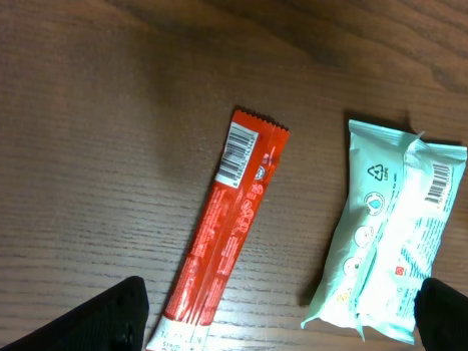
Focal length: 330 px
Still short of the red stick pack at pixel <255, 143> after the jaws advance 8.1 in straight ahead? No.
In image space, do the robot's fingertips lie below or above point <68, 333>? Above.
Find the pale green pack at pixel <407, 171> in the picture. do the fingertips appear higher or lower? Lower.
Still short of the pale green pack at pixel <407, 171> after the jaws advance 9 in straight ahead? No.
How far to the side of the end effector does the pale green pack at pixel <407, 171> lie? 3 in to the right.
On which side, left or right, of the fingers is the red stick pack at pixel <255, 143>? Left.
